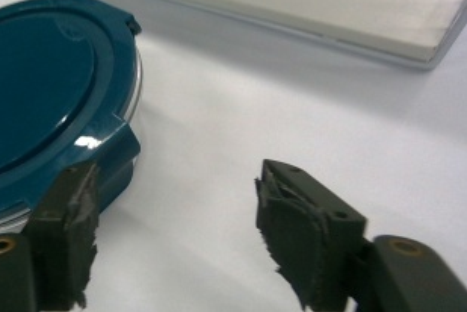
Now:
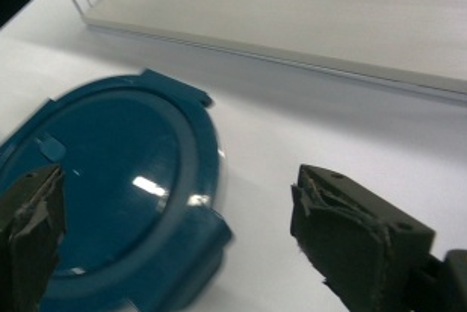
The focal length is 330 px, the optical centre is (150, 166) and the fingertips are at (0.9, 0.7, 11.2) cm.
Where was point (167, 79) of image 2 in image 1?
[97, 3]
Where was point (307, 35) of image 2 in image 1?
out of view
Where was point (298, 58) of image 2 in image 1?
[234, 8]
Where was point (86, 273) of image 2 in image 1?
out of view
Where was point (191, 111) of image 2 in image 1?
[114, 31]
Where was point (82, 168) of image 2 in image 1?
out of view
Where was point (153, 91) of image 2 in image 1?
[80, 12]
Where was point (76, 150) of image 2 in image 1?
out of view
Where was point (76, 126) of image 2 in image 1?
out of view
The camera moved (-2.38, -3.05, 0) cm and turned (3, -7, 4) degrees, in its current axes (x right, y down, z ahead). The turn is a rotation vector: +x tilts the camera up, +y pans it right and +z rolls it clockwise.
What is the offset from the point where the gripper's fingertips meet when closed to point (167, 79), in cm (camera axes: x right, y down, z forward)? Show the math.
Match in image 1: (97, 3)
Lens distortion: small
Corrected for the turn = (97, 3) rotated by (-3, 7, -4) degrees = (128, 29)
Disparity in y = 29 - 79 = -50 px
Pixels from centre = 29 - 166 = -137 px
Depth = (focal length · move down - pixels from centre · move ahead) / disparity = (330 · (-3.05) - (-137) · 0) / (-50) = (-1006.5 - 0) / (-50) = -1006.5 / (-50) = 20.1 cm
Right of the camera = (x - centre x) · depth / focal length = (167 - 150) · 20.1 / 330 = 1.0 cm
Down from the camera = (y - centre y) · depth / focal length = (79 - 166) · 20.1 / 330 = -5.3 cm
From the fingertips = (right, down, depth) - fingertips = (1.0, -5.3, 20.1) - (0.9, 0.7, 11.2) = (0.1, -6.0, 8.9) cm
Would closing now pinch that exact spot? no
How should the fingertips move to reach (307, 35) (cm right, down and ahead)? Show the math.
Match in image 1: out of view, so can't triangulate
Depth by eye ≈ 24.8 cm
Right of the camera = (x - centre x) · depth / focal length = (307 - 150) · 24.8 / 330 = 11.8 cm
Down from the camera = (y - centre y) · depth / focal length = (35 - 166) · 24.8 / 330 = -9.8 cm
From the fingertips = (right, down, depth) - fingertips = (11.8, -9.8, 24.8) - (0.9, 0.7, 11.2) = (10.9, -10.5, 13.6) cm
Would closing now pinch that exact spot? no
